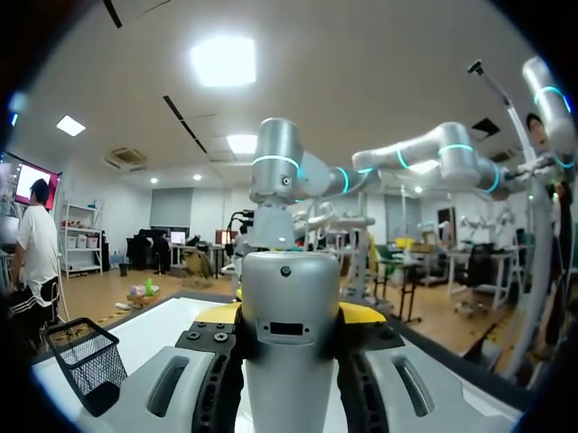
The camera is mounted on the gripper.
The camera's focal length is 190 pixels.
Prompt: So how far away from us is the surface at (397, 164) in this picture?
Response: 0.59 metres.

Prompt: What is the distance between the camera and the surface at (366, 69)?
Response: 1.37 metres.

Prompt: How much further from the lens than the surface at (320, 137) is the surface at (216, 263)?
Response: 1.39 metres.

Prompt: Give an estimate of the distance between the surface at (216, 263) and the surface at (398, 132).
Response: 4.65 metres.

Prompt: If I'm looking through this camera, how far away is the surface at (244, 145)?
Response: 3.10 metres.

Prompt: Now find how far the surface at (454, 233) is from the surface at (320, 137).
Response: 4.26 metres.

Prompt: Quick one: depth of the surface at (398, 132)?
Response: 2.42 metres.

